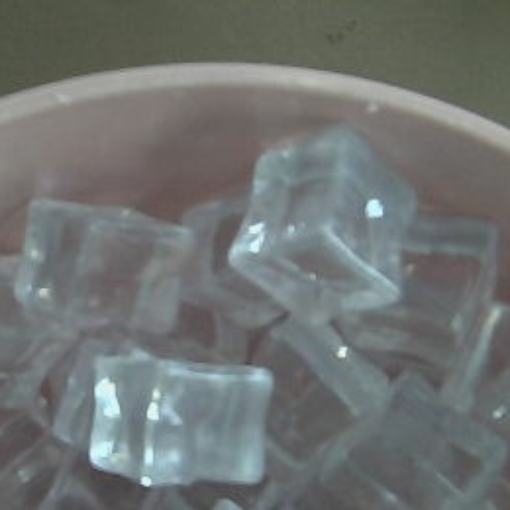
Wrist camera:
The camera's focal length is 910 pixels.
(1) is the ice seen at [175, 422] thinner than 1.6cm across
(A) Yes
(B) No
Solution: (B)
